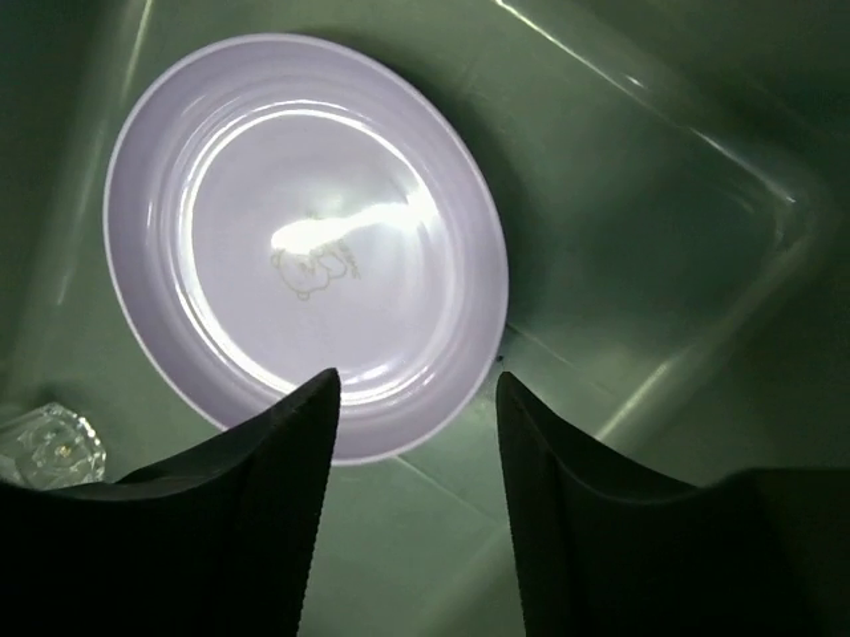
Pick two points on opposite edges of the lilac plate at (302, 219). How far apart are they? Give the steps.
Actual size ≈ 19.6 cm
Opposite edges: (106, 182), (505, 307)
Apparent size = √((505 - 106)² + (307 - 182)²) = 418 px
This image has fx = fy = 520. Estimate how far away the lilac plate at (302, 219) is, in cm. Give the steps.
Depth = focal length · actual size / apparent size = 520 · 19.6 / 418 = 24.4 cm
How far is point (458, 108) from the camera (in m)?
0.225
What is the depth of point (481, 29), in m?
0.213
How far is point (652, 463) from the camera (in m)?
0.224
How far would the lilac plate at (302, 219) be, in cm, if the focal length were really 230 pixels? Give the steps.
Depth = focal length · actual size / apparent size = 230 · 19.6 / 418 = 10.8 cm
